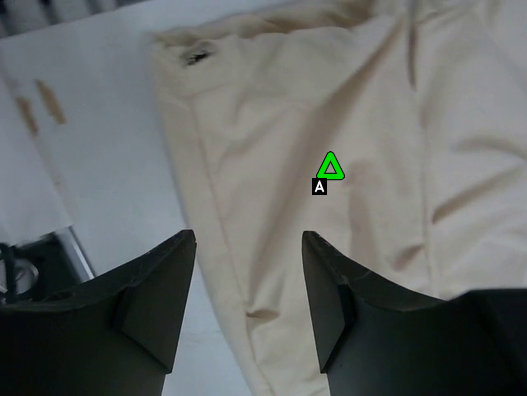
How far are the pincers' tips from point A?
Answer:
about 5.7 inches
